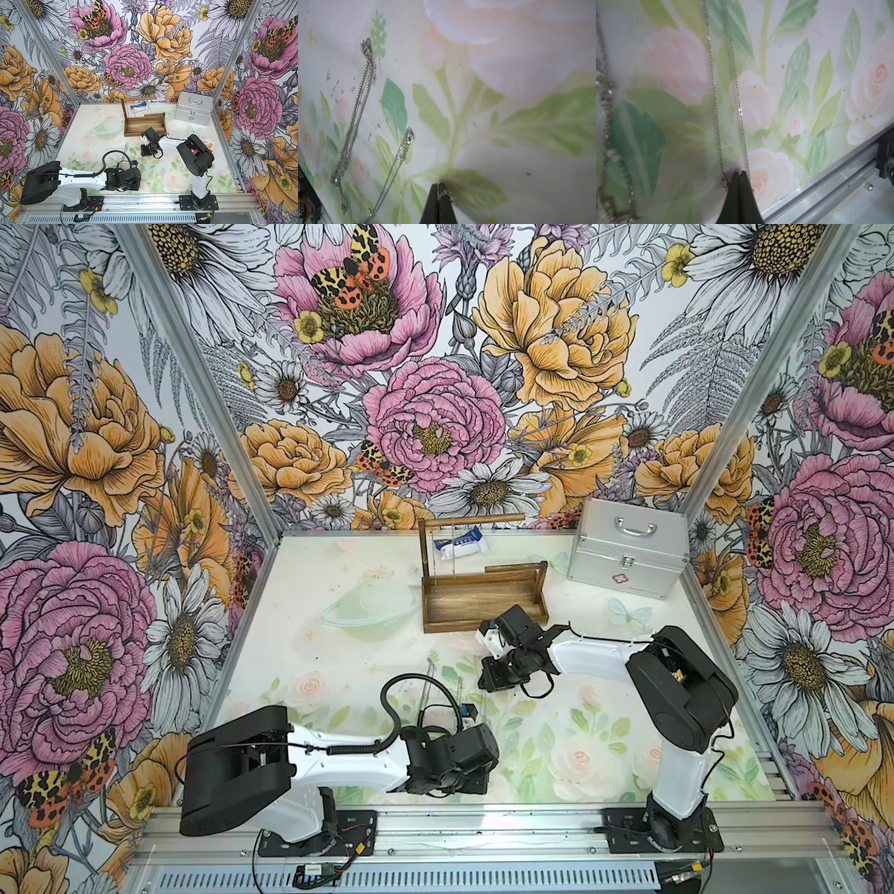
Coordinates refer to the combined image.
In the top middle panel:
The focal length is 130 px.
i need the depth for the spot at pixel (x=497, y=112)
roughly 0.075 metres
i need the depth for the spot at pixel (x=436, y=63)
roughly 0.089 metres
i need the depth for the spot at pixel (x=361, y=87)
roughly 0.127 metres
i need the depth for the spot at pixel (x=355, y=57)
roughly 0.126 metres
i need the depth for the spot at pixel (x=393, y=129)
roughly 0.114 metres
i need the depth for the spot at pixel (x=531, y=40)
roughly 0.066 metres
